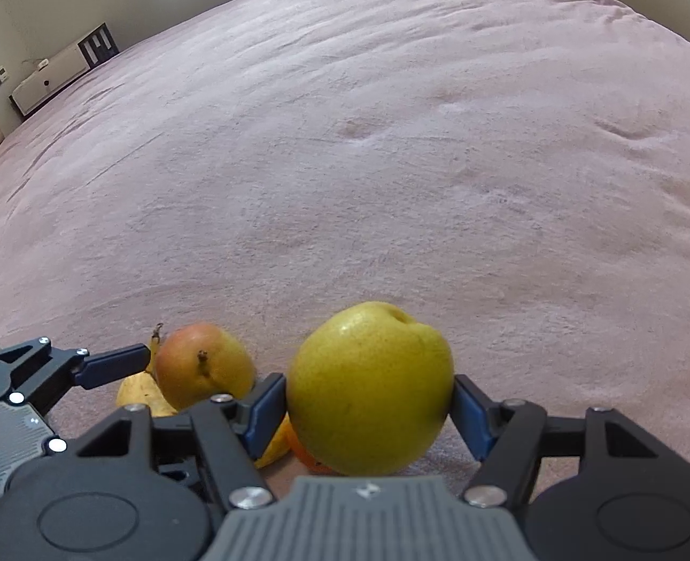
[INFO] measured depth of the reddish pear at 201,365: 20.7 cm
[INFO] measured distance the yellow-green pear at 369,386 to the reddish pear at 201,365: 12.9 cm
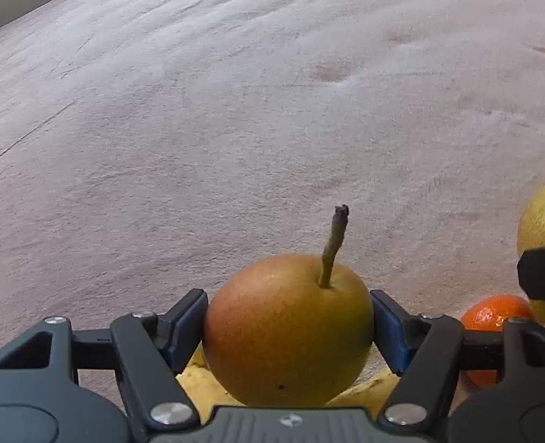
[INFO] measured depth of the pink plush blanket at 288,85: 36.9 cm
[INFO] measured distance the russet pear at 288,329 to the mandarin at 493,318: 10.4 cm
